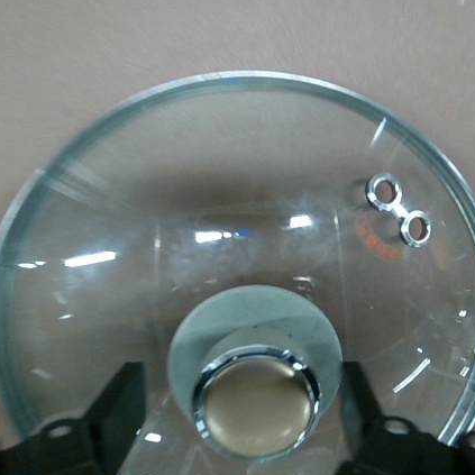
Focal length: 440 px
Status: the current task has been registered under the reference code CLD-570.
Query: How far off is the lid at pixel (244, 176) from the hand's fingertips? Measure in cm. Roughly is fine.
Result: 9
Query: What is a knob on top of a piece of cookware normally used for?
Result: Gripping and lifting it
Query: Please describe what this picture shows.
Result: A round transparent glass lid with a central knob lies on a plain brownish surface, with two dark gripper fingers visible at the bottom edge.
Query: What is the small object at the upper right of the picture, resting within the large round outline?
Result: It is a shiny metal piece with two rings joined together.
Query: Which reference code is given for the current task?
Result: The reference code for the current task is CLD-570.
